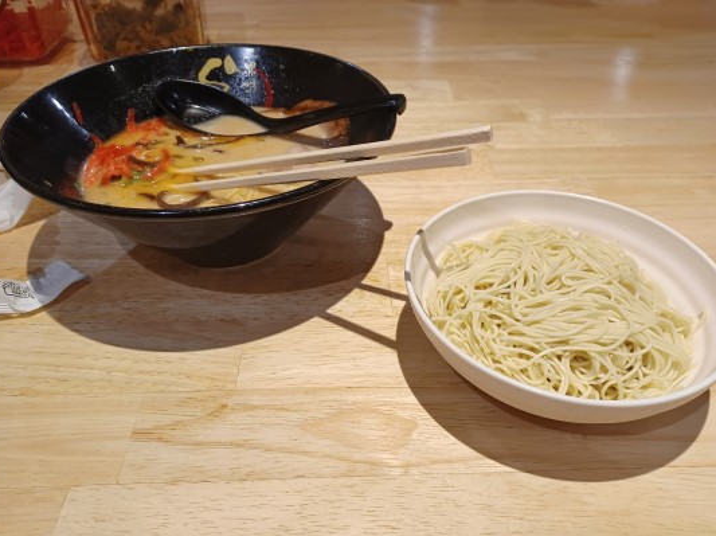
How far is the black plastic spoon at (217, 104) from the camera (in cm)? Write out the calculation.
Opposite edges: (155, 96), (403, 112)
Physical size parallel to the image plane ≈ 16.6 cm
Size in pixels = √((403 - 155)² + (112 - 96)²) = 249 px
Focal length ≈ 780 px
Distance = focal length × physical size / size in pixels = 780 × 16.6 / 249 = 52.0 cm
